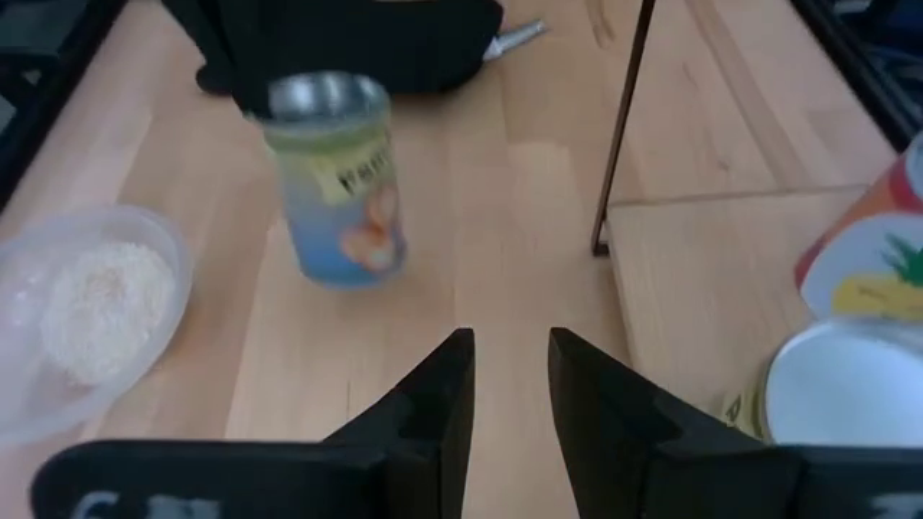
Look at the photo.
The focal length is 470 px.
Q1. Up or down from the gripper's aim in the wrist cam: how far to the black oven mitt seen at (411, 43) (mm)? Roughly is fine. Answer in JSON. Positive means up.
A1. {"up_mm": 99}

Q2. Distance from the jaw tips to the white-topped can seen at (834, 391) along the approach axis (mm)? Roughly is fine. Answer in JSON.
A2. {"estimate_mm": 9}

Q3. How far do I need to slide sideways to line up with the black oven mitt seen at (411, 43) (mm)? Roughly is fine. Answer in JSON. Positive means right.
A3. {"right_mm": -59}

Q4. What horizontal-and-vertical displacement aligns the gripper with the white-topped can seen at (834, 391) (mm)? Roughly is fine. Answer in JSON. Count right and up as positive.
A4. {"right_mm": 89, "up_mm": -19}

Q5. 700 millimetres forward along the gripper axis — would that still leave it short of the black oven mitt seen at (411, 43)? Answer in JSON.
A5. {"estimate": false}

